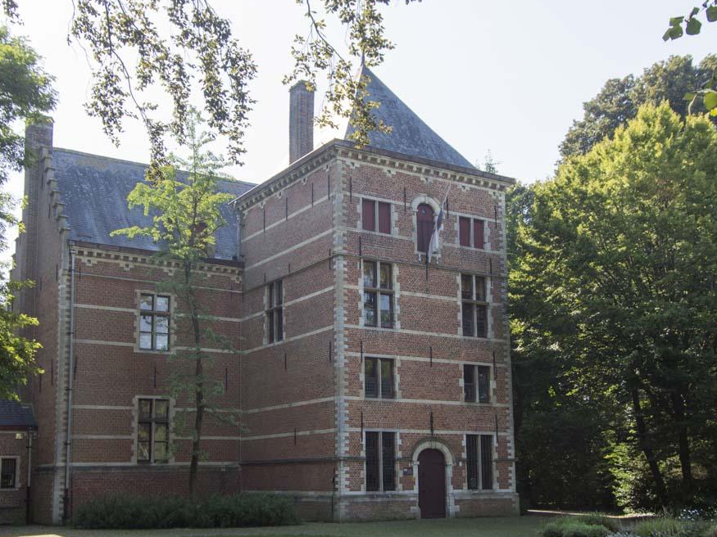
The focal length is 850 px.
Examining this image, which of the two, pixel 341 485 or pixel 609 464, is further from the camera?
pixel 609 464

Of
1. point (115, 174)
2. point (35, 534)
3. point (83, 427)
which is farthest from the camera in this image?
point (115, 174)

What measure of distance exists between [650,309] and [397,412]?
6.96 meters

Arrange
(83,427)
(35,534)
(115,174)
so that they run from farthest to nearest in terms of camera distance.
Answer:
(115,174), (83,427), (35,534)

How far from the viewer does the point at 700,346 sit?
22039 millimetres

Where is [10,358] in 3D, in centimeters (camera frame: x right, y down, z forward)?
(-775, 200, 1877)

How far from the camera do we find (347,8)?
911cm

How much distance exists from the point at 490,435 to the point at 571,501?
22.3 feet

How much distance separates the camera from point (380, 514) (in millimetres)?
21507

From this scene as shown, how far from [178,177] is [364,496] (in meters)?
14.3

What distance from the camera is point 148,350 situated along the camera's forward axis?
25348 mm

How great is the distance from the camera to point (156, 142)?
1045 cm

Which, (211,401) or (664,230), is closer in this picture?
(664,230)

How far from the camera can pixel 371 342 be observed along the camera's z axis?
22.6 metres

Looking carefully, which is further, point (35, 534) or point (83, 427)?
point (83, 427)

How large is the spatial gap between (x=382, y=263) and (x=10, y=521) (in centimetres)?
1302

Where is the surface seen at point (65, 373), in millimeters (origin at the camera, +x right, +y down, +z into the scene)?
(-8249, 2969, 23829)

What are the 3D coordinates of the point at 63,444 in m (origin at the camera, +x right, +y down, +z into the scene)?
(-8.13, 4.85, 23.30)

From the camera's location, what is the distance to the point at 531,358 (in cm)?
2441

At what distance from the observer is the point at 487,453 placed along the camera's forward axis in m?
24.1

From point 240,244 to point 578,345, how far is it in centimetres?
1143

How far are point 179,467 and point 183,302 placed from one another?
5.00 meters

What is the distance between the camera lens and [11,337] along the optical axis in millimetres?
19704
